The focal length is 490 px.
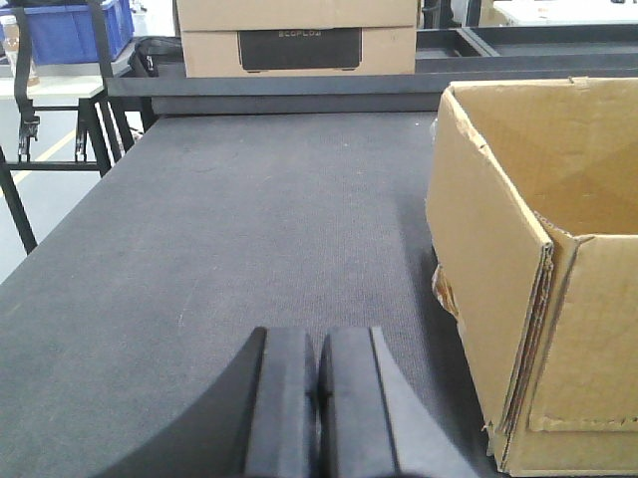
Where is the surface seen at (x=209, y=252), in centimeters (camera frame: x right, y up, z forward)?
(-12.2, -4.2, 61.2)

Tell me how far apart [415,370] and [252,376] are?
0.38 metres

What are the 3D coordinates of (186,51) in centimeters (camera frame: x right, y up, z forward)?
(-24.5, 33.8, 99.7)

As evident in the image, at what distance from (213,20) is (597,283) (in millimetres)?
901

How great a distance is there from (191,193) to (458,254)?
1.478 ft

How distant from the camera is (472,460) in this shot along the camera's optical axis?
355 millimetres

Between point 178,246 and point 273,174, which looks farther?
point 273,174

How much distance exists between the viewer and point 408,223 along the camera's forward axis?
0.65 meters

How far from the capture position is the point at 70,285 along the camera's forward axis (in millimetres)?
566

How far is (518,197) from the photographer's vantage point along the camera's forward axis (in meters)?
0.30

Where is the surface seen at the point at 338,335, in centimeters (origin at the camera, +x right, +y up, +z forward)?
(0.6, -2.3, 9.8)

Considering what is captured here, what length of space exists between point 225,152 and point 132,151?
0.546 feet

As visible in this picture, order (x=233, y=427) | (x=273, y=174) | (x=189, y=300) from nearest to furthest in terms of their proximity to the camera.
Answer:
(x=233, y=427)
(x=189, y=300)
(x=273, y=174)

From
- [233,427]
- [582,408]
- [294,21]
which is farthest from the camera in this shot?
[294,21]

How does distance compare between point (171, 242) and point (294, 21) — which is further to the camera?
point (294, 21)

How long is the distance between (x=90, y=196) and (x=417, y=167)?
50.9cm

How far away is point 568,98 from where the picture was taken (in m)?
0.51

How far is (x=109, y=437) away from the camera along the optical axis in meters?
0.39

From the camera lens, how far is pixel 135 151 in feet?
2.96

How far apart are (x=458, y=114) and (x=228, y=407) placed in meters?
0.42

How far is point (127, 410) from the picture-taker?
1.346 feet

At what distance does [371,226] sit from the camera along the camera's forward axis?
648mm

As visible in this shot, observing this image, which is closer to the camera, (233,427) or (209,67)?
(233,427)
